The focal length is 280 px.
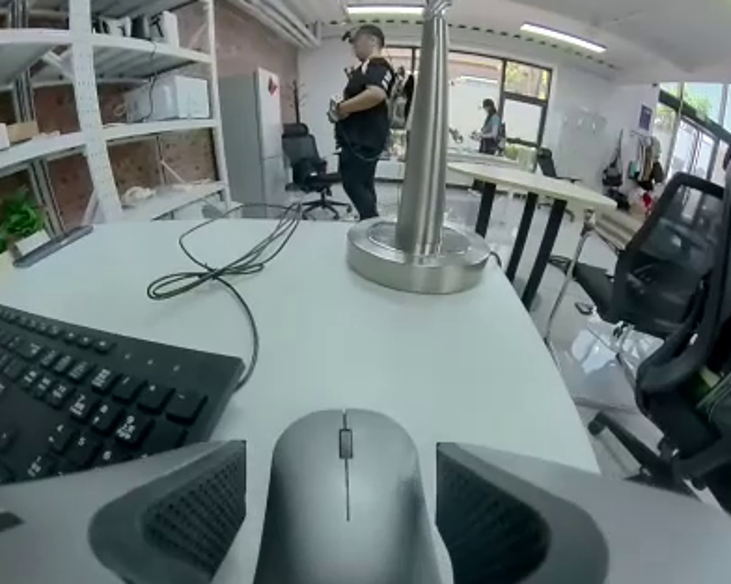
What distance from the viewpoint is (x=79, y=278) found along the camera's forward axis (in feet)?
0.871

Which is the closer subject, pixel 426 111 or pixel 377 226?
pixel 426 111

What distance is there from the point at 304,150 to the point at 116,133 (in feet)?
8.151

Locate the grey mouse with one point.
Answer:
(347, 581)

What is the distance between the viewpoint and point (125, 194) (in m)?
1.180

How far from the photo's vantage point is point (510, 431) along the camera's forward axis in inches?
5.71

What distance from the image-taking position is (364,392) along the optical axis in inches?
6.49

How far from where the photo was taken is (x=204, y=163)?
2.419 meters

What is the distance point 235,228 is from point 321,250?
0.160 meters

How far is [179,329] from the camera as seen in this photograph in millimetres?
202

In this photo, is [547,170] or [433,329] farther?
[547,170]

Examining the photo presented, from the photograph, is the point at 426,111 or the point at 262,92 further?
the point at 262,92

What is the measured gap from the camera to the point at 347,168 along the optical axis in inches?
81.10

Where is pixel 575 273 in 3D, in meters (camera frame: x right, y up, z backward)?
(1.034, 0.099, -1.252)

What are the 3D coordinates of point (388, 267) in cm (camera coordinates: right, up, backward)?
(2.2, 2.3, -26.7)

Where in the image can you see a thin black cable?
[219, 264]

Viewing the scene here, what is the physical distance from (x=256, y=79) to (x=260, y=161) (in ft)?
2.522

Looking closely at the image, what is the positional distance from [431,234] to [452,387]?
0.505 ft

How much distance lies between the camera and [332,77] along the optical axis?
175.20 inches
